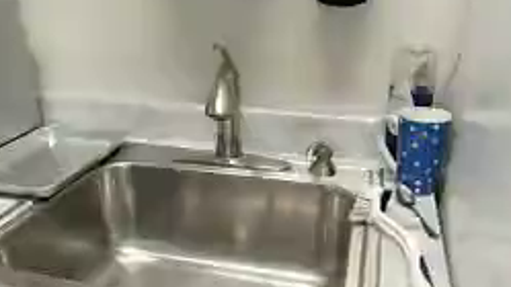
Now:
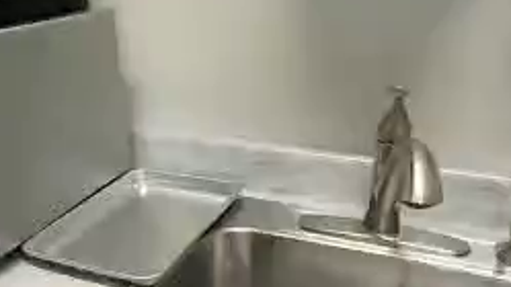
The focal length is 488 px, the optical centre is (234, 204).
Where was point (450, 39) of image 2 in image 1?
[268, 13]
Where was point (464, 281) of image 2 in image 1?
[282, 187]
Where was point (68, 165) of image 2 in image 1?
out of view
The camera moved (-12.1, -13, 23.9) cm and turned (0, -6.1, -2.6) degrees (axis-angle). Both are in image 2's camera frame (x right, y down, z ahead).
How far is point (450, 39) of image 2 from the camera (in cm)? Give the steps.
In image 1: (268, 13)
Lens distortion: small
With the camera's turn undone = (268, 13) rotated by (0, 6.1, 2.6) degrees = (330, 13)
Shift in x = 330 - 450 = -120 px
Pixels from centre = 330 - 234 = 96 px
Depth = (focal length * move right - pixels from centre * move ahead) / shift = (488 * (-12.1) - 96 * 23.9) / (-120) = (-5904.8 - 2294.4) / (-120) = -8199.2 / (-120) = 68.3 cm
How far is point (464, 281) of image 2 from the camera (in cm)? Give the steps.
In image 1: (282, 187)
Lens distortion: small
With the camera's turn undone = (282, 187) rotated by (0, 6.1, 2.6) degrees = (336, 190)
Shift in x = 336 - 464 = -128 px
Pixels from centre = 336 - 234 = 102 px
Depth = (focal length * move right - pixels from centre * move ahead) / shift = (488 * (-12.1) - 102 * 23.9) / (-128) = (-5904.8 - 2437.8) / (-128) = -8342.6 / (-128) = 65.2 cm
